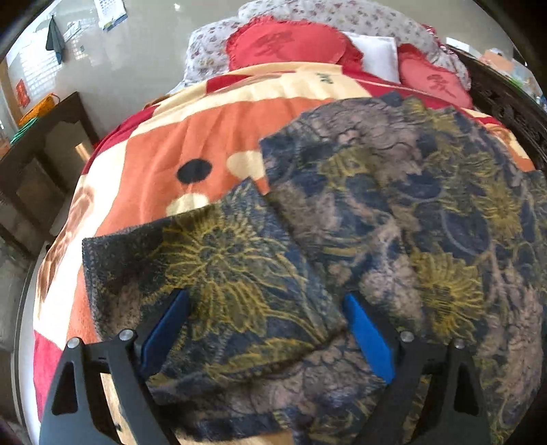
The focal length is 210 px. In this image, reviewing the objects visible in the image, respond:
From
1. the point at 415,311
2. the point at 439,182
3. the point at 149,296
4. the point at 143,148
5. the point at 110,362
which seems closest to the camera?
the point at 110,362

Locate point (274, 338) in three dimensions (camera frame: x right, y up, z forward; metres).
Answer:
(0.005, -0.052, 0.096)

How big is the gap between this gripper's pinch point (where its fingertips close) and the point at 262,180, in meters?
0.080

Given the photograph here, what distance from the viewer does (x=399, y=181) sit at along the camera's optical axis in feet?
0.478

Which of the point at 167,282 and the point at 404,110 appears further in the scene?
the point at 404,110

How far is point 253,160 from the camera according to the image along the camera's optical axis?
165 mm

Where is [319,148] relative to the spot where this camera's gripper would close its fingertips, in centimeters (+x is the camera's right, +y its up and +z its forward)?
(4.0, 9.7, 1.1)

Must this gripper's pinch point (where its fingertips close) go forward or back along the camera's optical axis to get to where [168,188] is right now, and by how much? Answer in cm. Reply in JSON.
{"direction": "forward", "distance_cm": 3.3}

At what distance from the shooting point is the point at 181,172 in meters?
0.172

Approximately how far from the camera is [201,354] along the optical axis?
0.092 metres

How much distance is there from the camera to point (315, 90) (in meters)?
0.205

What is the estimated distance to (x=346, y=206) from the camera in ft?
0.398

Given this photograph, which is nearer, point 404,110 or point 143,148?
point 404,110

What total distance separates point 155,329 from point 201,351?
0.110ft

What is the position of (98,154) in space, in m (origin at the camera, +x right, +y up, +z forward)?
(-0.257, 0.123, 0.230)

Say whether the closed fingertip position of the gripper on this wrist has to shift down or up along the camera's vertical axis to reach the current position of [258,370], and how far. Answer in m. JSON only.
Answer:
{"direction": "down", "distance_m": 0.032}

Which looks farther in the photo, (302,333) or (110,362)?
(302,333)

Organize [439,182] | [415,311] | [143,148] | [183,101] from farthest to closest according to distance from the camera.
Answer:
1. [183,101]
2. [143,148]
3. [439,182]
4. [415,311]

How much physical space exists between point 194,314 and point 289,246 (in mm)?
66

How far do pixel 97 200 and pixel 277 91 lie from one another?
25.6 cm

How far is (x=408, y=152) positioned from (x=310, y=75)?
0.183 m

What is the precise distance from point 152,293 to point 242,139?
146 mm

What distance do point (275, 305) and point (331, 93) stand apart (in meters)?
0.238

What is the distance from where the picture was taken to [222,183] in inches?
6.29

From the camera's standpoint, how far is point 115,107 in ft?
3.034

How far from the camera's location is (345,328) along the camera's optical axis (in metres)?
0.094

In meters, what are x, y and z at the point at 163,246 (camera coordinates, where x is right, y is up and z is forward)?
(-0.063, -0.007, 0.119)
